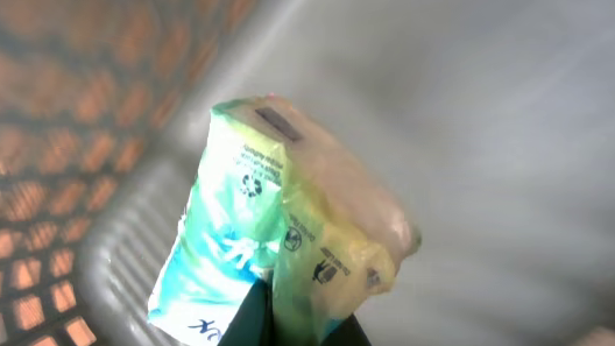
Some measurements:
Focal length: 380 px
Relative to the camera, the point at (182, 18) sits at a depth of one hundred eighty-one millimetres.
Relative to the camera, the point at (382, 125) sits at a depth of two hundred twenty-two millimetres.
Relative to the camera, the point at (585, 247) sits at a depth of one hundred ninety-seven millimetres.
Relative to the camera, the point at (253, 173) sits at a depth of seventy-five millimetres.
